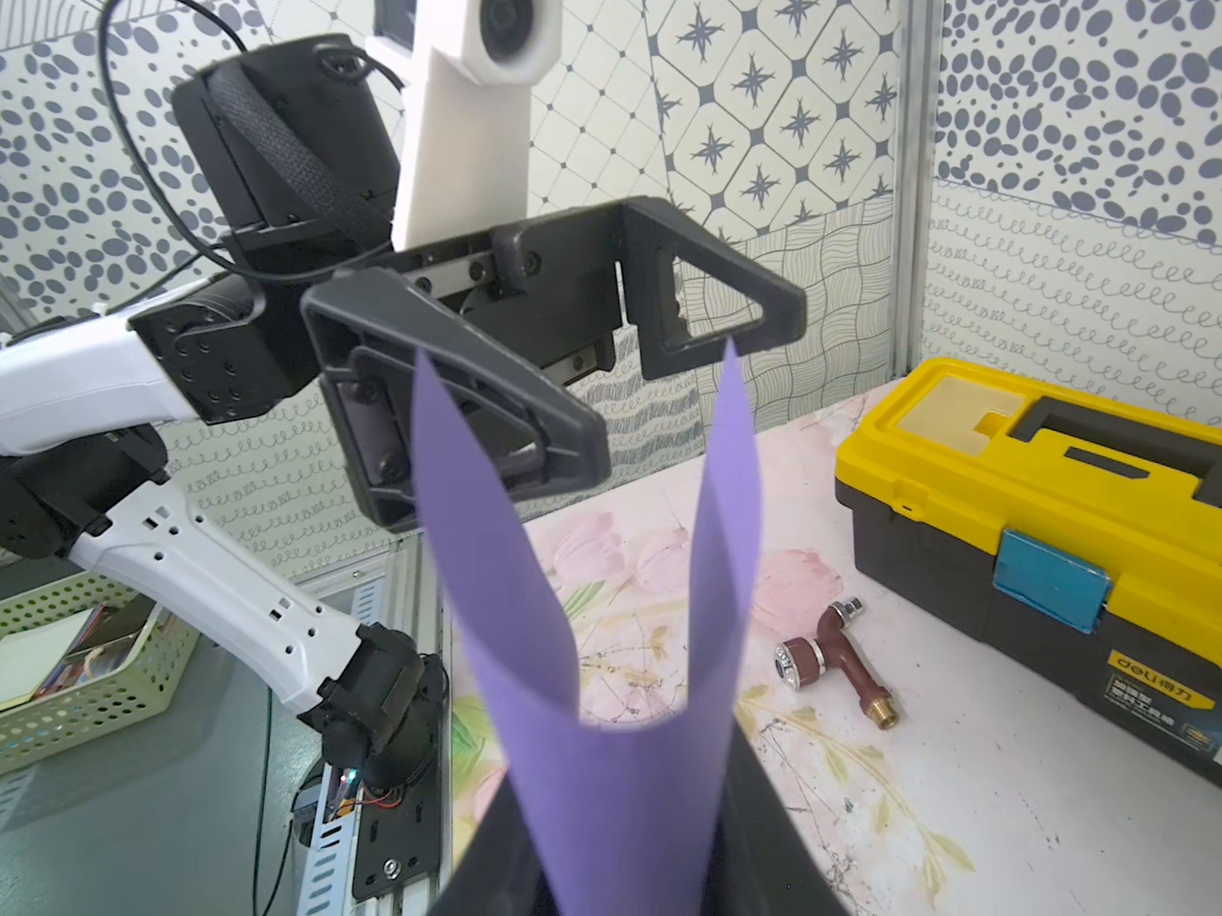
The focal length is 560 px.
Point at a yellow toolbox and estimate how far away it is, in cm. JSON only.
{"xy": [1128, 543], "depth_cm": 36.3}
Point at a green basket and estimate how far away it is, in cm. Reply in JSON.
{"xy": [10, 697], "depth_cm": 64.9}
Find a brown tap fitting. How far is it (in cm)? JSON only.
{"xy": [834, 661], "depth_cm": 51.2}
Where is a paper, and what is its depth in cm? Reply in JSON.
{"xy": [612, 741], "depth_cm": 4.7}
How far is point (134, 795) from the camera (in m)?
0.565
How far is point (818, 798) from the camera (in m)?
0.446
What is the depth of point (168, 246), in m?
0.568
